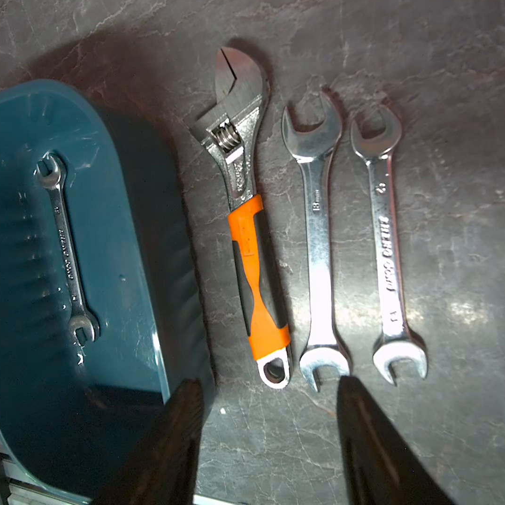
1. How far up or down in the gripper frame must the TCP shift to be aligned with the box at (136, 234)?
10 mm up
2. The box: left or right of the hand?
left
3. At what distance from the camera does the box appear?
160 mm
